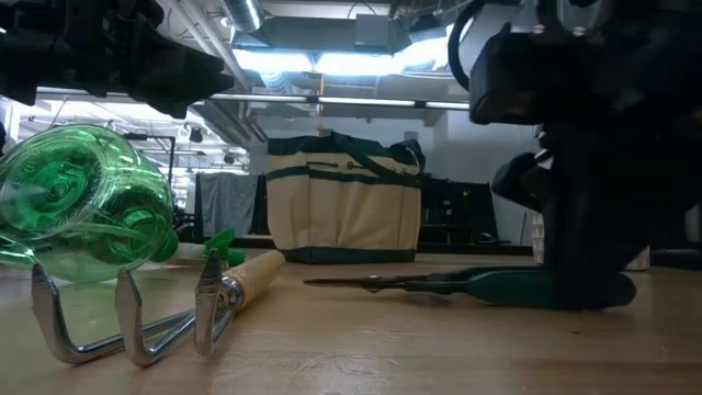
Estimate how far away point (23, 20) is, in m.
0.356
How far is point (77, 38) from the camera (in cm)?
27.6
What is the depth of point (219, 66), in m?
0.353
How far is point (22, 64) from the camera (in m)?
0.341
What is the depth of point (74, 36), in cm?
27.6
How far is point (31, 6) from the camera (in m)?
0.347
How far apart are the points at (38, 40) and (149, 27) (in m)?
0.110
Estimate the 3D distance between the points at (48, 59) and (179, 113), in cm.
12.5
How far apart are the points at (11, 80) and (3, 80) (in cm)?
0.6
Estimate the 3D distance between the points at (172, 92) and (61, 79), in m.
0.098
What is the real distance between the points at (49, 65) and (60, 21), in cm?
5.5
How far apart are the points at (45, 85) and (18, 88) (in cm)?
2.4
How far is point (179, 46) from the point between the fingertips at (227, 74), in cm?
5.1
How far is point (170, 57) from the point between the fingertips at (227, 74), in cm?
5.5
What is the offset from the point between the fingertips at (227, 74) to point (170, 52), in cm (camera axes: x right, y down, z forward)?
-4.3, -0.9, -3.4
